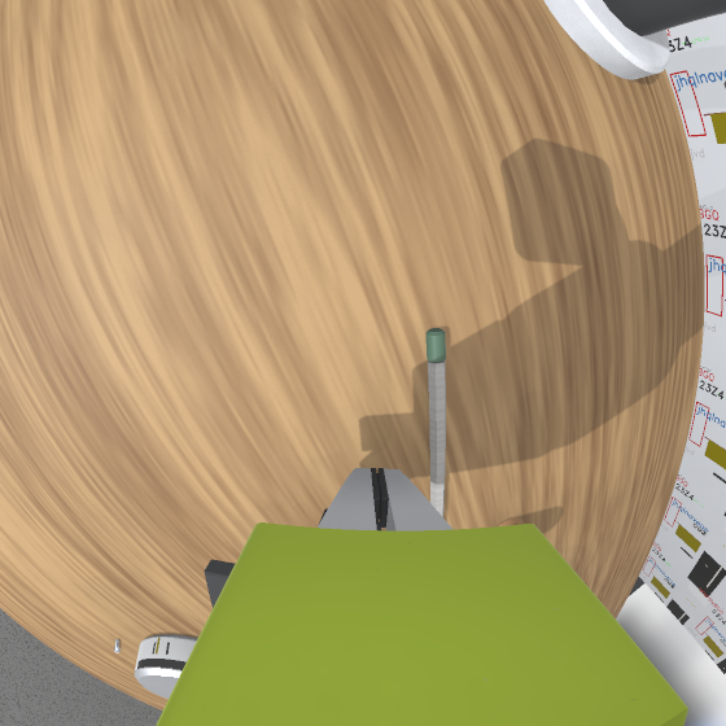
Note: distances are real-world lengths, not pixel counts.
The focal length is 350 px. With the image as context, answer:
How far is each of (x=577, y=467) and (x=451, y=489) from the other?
0.290 ft

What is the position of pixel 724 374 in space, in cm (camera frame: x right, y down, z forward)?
(45.0, 1.4, 26.9)

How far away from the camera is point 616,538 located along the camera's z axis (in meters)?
0.23

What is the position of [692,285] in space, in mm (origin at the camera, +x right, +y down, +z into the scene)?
(220, -51, 155)

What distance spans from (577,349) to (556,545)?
6.17 inches

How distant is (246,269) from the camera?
0.354ft

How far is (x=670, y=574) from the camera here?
414mm

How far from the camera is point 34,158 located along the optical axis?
7.3 centimetres

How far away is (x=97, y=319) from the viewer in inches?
3.98

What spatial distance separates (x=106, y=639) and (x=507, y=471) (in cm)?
32.6

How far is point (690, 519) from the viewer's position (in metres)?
0.36

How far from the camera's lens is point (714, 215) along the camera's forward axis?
0.21 m

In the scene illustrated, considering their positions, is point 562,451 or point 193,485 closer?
point 193,485

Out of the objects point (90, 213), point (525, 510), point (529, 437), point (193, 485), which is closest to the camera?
point (90, 213)

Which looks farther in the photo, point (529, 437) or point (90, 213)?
point (529, 437)

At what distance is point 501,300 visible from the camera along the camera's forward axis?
5.11 inches

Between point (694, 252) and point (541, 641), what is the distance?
0.822 feet

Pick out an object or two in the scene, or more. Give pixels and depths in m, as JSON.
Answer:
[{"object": "pencil", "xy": [437, 414], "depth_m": 0.133}]
